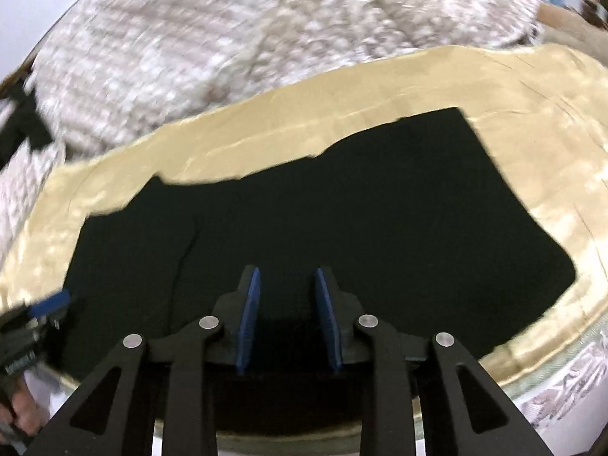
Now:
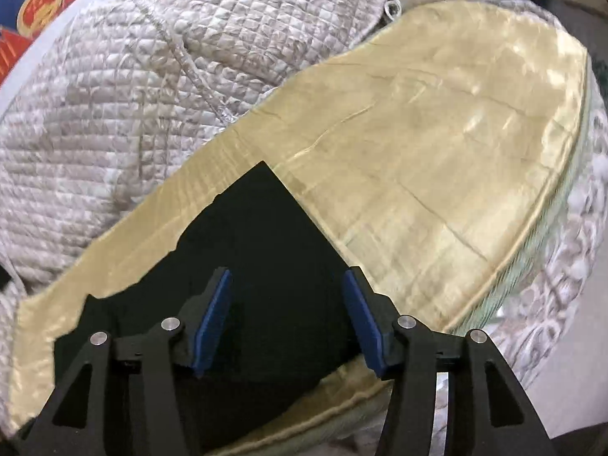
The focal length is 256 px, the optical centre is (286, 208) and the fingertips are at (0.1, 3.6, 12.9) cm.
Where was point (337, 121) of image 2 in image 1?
[498, 108]
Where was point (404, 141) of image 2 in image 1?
[562, 157]
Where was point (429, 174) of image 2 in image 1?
[583, 196]
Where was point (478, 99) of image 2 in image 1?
out of view
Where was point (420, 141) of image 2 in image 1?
[573, 164]
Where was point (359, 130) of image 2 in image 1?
[521, 126]
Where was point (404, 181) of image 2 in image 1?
[566, 191]
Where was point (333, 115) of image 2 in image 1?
[492, 101]
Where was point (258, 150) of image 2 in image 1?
[416, 96]
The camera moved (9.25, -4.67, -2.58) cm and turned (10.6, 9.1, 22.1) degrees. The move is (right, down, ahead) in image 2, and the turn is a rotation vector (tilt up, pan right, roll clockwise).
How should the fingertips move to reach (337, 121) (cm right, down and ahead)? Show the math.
Match in image 1: (498, 108)
Lens distortion: too large to triangulate
Depth by eye ≈ 27.4 cm
Right of the camera ≈ 5.8 cm
Down from the camera ≈ -9.9 cm
From the fingertips = (right, down, depth) - fingertips = (5.8, -9.9, 27.4) - (0.1, 3.6, 12.9) = (5.7, -13.5, 14.5) cm
Between the fingers? no
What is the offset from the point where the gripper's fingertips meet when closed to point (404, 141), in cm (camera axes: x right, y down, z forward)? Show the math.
Match in image 1: (562, 157)
Lens distortion: too large to triangulate
Depth by eye ≈ 19.3 cm
Right of the camera ≈ 9.9 cm
Down from the camera ≈ -5.6 cm
From the fingertips = (right, down, depth) - fingertips = (9.9, -5.6, 19.3) - (0.1, 3.6, 12.9) = (9.8, -9.2, 6.4) cm
Between the fingers? no
